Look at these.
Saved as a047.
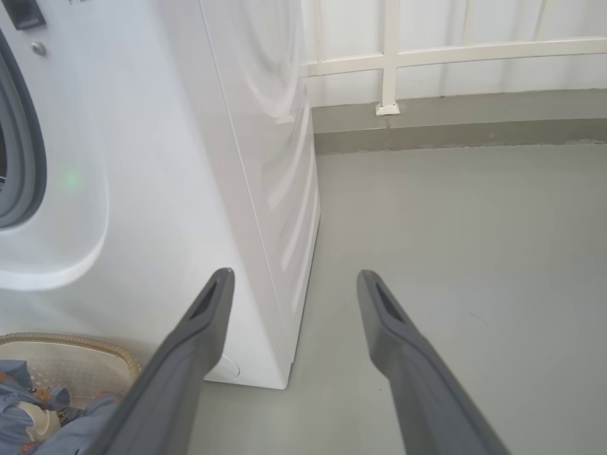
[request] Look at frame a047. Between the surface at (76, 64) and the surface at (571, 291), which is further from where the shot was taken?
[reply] surface at (571, 291)
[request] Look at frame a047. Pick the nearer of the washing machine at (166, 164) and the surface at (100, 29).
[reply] surface at (100, 29)
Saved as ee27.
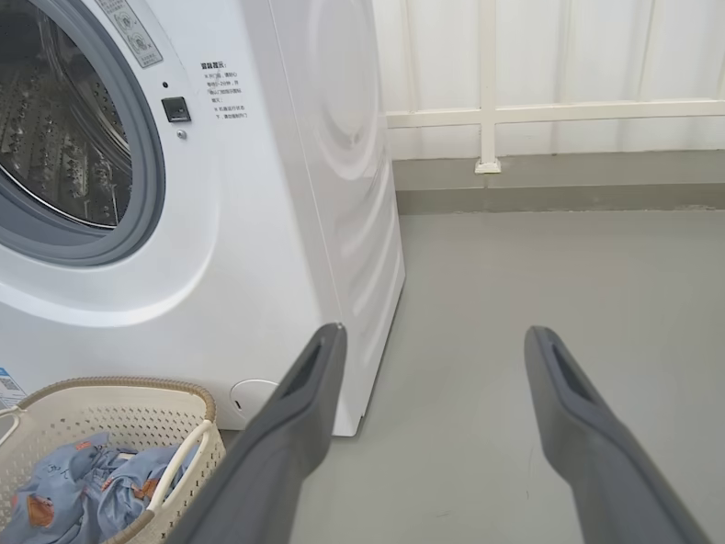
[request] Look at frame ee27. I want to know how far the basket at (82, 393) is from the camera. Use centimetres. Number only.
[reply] 63.3
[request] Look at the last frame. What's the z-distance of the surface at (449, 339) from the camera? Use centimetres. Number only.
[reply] 76.6
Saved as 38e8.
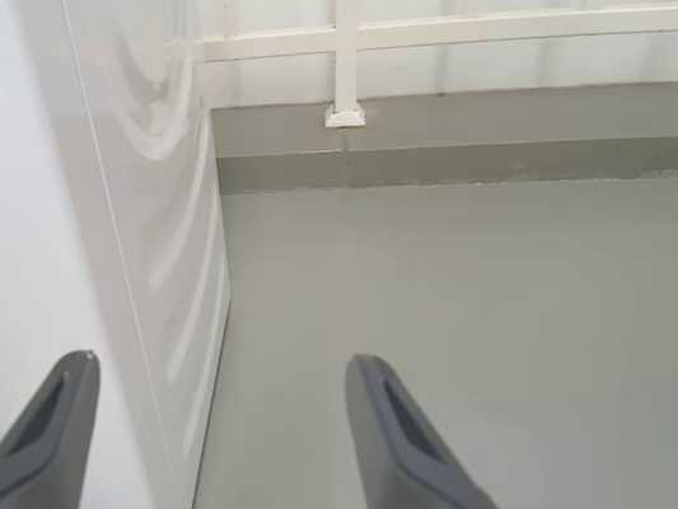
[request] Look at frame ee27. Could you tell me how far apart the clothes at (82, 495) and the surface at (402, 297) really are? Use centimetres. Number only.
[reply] 56.7
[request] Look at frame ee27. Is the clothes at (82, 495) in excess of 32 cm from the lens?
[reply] yes
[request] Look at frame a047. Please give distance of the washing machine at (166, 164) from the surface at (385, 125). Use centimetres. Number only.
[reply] 81.9
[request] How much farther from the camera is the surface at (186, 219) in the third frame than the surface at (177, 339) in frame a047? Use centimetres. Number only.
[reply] 47.6
